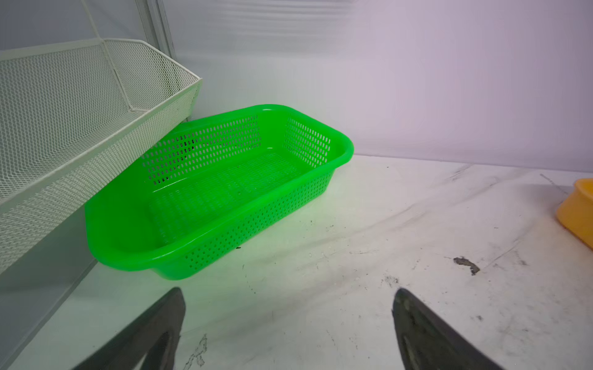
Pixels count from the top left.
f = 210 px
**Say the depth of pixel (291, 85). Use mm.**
473 millimetres

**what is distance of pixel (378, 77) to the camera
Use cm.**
44.8 centimetres

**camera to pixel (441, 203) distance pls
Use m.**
0.398 metres

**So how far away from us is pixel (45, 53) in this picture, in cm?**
22.8 centimetres

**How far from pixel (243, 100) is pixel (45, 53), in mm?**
320 millimetres

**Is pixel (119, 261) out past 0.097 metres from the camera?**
yes

